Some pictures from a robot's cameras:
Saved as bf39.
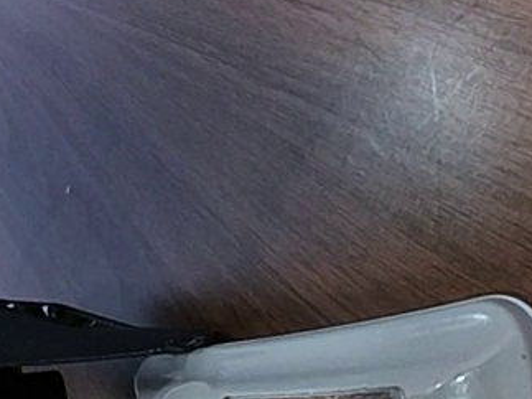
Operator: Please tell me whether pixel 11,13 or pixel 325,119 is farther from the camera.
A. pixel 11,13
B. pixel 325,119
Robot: A
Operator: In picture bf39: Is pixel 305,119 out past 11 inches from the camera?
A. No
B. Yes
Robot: A
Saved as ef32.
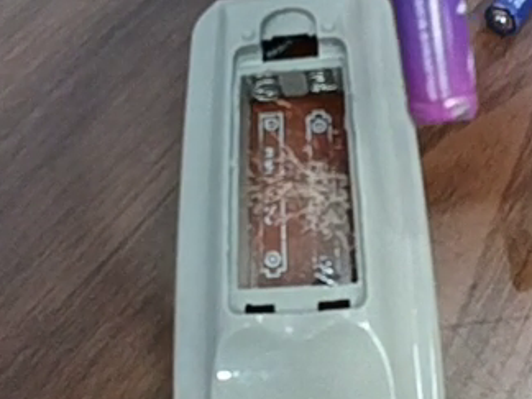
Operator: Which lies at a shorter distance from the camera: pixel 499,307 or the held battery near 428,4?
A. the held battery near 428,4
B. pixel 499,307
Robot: A
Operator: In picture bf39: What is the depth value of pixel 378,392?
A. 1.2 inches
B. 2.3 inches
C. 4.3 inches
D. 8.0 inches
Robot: C
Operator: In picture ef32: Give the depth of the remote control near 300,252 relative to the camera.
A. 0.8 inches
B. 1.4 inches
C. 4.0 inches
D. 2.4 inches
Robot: C
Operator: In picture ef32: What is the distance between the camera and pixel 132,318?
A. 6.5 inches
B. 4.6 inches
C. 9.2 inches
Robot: B
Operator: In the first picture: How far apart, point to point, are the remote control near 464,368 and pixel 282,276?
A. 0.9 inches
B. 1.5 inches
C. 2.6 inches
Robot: C
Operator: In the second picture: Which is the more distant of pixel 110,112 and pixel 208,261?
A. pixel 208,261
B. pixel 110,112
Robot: B
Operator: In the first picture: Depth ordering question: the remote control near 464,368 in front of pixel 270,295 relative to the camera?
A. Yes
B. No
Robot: A
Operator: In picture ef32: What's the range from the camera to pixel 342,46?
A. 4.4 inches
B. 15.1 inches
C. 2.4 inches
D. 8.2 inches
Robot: A
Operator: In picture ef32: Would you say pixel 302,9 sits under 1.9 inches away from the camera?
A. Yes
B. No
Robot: B
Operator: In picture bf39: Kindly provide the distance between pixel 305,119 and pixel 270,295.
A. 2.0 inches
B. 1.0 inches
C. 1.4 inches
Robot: A
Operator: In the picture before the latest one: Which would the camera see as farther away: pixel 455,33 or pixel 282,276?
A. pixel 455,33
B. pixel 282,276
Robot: B
